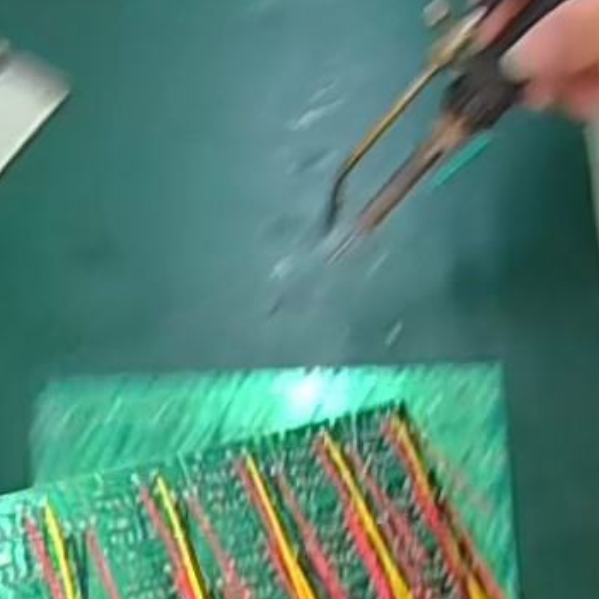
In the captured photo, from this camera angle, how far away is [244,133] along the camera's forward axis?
457 millimetres

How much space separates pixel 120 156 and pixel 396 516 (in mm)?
204

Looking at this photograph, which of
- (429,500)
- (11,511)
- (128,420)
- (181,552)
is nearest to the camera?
(11,511)

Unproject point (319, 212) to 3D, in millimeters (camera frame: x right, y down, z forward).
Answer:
(9, -37, 442)

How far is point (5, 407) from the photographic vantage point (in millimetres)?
428

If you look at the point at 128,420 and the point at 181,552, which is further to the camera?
the point at 128,420

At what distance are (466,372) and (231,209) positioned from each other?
0.124 meters

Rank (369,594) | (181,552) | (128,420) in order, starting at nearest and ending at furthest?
(181,552) → (369,594) → (128,420)

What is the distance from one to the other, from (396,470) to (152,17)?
0.247m

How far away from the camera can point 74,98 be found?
18.46 inches

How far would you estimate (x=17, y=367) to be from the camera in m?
0.426

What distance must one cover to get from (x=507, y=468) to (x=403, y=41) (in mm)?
201

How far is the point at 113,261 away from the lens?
1.413ft

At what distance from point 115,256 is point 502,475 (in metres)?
0.179

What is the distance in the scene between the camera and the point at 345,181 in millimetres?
360

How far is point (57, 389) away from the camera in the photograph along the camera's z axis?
0.412 meters

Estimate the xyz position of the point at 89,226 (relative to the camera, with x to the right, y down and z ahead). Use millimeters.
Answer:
(-86, -31, 438)

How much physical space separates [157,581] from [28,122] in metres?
0.257

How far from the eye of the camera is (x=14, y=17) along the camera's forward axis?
18.87 inches

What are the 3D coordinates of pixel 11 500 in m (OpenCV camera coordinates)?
(-0.070, 0.049, 0.260)

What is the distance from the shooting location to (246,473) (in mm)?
313

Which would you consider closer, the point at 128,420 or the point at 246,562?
the point at 246,562

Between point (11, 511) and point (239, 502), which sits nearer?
point (11, 511)
